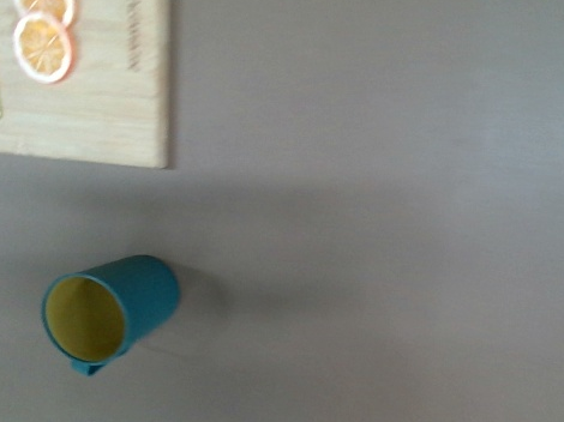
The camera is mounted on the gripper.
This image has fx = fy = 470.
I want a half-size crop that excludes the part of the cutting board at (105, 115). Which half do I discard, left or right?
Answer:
Left.
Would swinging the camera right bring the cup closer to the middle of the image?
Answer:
No.
